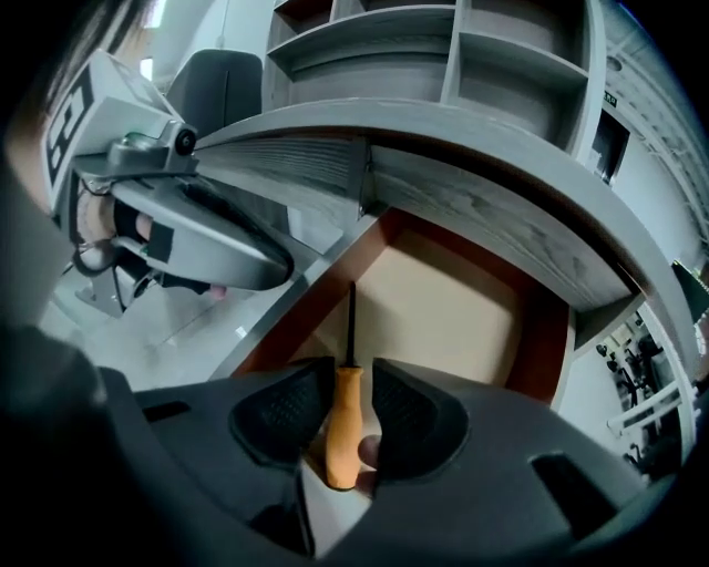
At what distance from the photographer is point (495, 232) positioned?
8.9 centimetres

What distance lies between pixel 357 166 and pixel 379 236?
0.064 metres

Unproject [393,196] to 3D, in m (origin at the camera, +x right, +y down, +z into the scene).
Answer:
(0.033, -0.066, 0.122)

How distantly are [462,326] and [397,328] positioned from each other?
2.49 inches

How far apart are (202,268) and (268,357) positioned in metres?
0.076

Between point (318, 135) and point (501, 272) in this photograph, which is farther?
point (501, 272)

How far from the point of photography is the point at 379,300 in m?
0.157

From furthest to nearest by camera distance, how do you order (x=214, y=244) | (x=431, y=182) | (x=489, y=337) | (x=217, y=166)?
(x=217, y=166), (x=489, y=337), (x=431, y=182), (x=214, y=244)

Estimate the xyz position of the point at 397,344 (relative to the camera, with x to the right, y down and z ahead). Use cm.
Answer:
(3.9, 5.6, 13.7)

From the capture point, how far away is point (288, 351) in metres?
0.129

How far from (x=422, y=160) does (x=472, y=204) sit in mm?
41

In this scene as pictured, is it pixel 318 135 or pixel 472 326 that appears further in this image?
pixel 472 326

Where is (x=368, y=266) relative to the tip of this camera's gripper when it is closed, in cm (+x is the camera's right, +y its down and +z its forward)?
(2.3, -6.7, 6.3)

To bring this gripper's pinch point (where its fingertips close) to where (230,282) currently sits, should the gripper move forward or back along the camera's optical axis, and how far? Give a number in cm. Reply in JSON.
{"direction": "back", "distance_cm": 2.7}

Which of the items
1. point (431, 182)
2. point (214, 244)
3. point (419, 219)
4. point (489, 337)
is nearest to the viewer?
point (214, 244)

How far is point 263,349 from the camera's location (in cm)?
9.8

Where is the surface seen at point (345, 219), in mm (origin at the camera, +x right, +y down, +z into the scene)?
(-6, -52, 139)

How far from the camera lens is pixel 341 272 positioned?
0.430 ft

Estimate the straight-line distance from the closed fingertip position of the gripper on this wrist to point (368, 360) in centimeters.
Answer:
3.6

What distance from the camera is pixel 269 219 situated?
691 millimetres

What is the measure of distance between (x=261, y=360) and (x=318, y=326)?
58mm

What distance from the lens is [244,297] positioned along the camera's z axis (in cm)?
73.3

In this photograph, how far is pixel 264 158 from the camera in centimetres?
15.2

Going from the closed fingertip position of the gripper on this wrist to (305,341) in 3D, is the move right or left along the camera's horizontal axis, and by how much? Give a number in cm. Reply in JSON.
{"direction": "left", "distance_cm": 3.5}

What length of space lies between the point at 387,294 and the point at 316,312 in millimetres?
70

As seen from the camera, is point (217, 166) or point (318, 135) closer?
point (318, 135)

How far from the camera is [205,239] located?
0.199 ft
